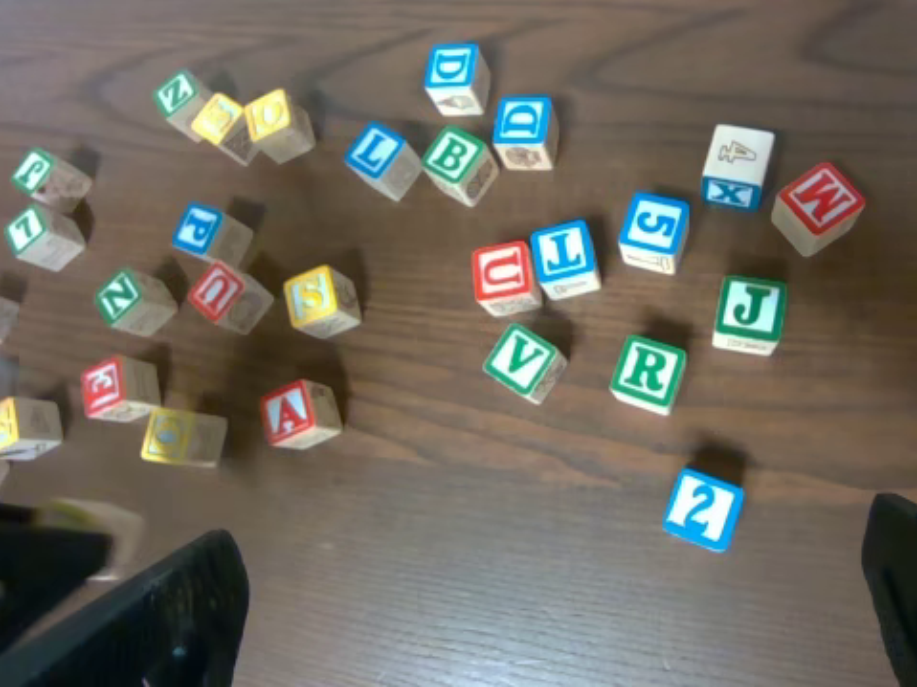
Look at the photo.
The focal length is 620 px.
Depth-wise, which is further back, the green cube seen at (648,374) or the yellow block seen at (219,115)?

the yellow block

